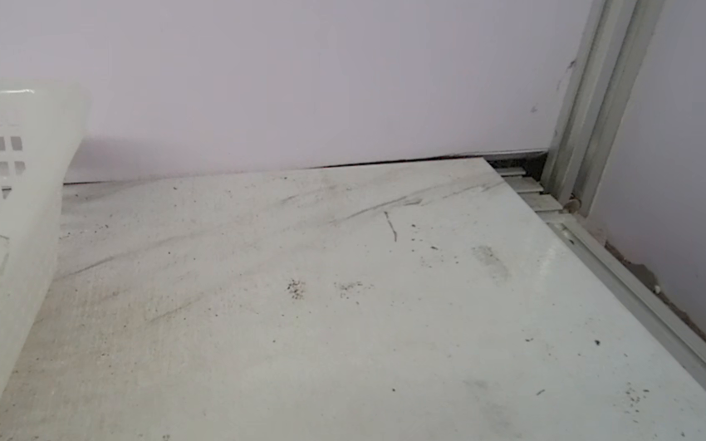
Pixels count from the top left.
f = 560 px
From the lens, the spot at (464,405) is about 283 mm away.
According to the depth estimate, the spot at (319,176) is 471 mm from the camera.
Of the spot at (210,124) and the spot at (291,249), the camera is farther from the spot at (210,124).
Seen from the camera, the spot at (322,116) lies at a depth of 468 mm.
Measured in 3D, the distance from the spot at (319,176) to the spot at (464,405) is 236 mm.
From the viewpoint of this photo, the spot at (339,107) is 468 mm away.
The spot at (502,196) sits 464 mm from the camera.
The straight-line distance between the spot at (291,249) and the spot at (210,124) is 130 mm.
